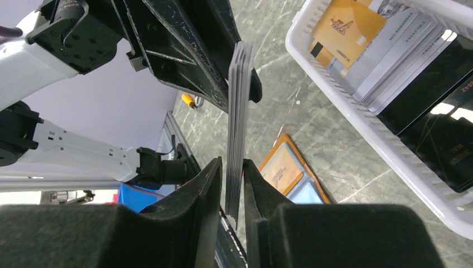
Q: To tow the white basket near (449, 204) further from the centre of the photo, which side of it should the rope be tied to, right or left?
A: right
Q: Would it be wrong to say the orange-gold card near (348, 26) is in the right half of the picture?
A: no
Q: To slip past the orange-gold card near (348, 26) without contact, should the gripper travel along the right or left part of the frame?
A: left
